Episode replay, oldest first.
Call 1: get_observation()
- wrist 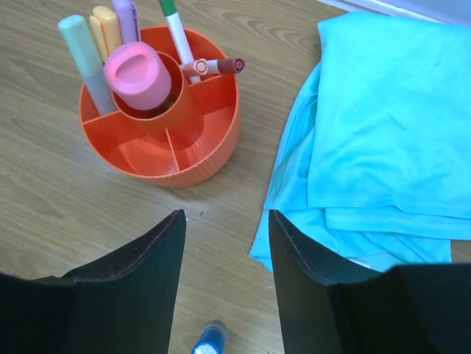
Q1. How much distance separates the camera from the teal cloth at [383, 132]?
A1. It's roughly 12.6 inches from the lens.

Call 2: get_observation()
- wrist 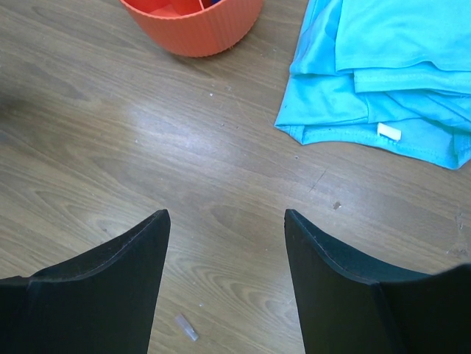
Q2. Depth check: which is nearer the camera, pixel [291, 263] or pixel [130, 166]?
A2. It's pixel [291, 263].

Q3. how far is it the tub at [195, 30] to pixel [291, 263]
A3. Straight line: 8.9 inches.

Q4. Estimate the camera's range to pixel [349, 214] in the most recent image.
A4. Roughly 12.0 inches.

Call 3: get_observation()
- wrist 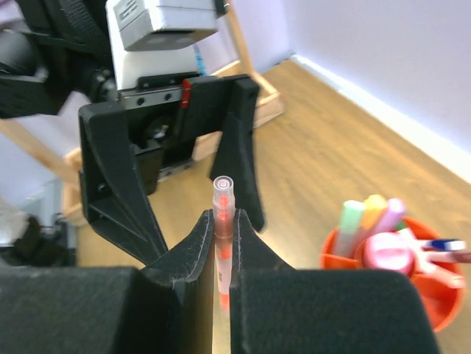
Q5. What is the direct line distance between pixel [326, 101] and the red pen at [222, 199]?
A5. They're about 24.6 inches apart.

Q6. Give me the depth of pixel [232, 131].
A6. Roughly 9.4 inches.

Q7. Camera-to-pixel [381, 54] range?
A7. Its depth is about 21.6 inches.

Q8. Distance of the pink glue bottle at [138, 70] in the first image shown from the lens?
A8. Its depth is about 8.0 inches.

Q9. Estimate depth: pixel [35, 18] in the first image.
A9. Looks like 15.7 inches.

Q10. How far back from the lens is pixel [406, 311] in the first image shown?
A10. Maybe 1.3 inches.

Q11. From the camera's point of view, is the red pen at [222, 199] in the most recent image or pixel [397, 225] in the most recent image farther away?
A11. pixel [397, 225] in the most recent image

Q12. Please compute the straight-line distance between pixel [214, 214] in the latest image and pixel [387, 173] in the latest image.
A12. Straight line: 18.9 inches.

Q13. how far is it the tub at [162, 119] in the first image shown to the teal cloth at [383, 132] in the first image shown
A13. I'd say 9.4 inches.

